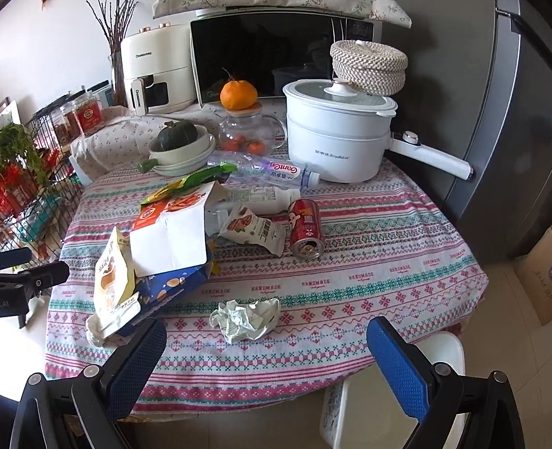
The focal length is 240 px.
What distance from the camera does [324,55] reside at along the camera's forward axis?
490mm

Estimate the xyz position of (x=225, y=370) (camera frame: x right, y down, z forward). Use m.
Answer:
(-0.058, 0.168, 0.239)

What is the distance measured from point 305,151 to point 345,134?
92 mm

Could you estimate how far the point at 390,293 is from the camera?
1.013 ft

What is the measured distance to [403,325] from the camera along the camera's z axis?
270mm

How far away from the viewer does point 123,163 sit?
2.051 feet

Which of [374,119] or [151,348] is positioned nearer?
[151,348]

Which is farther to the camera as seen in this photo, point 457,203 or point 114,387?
point 457,203

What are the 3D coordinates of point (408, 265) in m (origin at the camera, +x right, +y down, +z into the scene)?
(0.216, 0.062, 0.342)

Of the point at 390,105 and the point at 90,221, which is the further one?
the point at 90,221

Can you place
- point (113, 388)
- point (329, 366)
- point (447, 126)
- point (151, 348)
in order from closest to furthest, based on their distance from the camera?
1. point (113, 388)
2. point (151, 348)
3. point (329, 366)
4. point (447, 126)

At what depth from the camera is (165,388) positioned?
0.21m

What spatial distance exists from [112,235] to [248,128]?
36.6 cm

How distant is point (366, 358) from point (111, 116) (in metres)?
0.95

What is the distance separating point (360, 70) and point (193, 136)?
1.294 ft

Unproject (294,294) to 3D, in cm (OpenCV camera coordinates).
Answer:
(2.6, 9.5, 31.7)

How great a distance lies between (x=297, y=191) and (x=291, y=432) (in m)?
0.52

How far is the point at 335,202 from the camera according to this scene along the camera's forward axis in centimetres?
45.2

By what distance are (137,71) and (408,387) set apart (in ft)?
2.66

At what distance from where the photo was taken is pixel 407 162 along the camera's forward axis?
2.199 feet

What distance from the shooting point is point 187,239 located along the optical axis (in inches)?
10.50

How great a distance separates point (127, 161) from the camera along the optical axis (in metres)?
0.62

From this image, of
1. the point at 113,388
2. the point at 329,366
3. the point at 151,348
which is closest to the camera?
the point at 113,388
